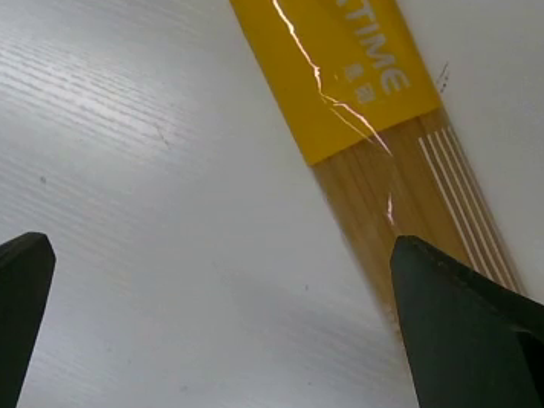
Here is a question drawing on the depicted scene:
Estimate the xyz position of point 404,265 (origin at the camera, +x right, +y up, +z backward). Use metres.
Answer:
(0.031, -0.014, -0.144)

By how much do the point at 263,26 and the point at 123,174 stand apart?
114mm

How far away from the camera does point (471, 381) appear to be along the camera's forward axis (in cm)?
10.2

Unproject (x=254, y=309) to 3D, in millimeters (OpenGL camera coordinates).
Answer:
(-10, -58, -339)

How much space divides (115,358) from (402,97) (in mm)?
212

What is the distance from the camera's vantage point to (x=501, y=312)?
9.7 centimetres

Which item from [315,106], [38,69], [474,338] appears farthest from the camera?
[38,69]

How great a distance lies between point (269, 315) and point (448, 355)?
23.1 centimetres

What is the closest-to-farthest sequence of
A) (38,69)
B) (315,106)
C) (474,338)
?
(474,338)
(315,106)
(38,69)

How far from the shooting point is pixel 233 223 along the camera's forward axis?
33.7 centimetres

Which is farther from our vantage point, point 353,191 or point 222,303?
point 222,303

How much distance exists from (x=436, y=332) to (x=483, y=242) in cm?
22.0

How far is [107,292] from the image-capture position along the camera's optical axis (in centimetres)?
33.7

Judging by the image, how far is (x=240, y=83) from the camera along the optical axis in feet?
1.101

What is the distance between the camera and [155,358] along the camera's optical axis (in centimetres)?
33.9

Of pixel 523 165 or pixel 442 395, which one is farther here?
pixel 523 165

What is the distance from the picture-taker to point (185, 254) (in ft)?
1.107

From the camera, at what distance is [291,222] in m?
0.338

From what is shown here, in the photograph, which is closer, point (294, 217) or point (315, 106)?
point (315, 106)

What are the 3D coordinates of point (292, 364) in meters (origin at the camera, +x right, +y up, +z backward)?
(0.011, -0.089, -0.340)

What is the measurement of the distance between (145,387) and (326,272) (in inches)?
4.72

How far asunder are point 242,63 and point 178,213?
9.2cm

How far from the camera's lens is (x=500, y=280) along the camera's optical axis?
32.5cm
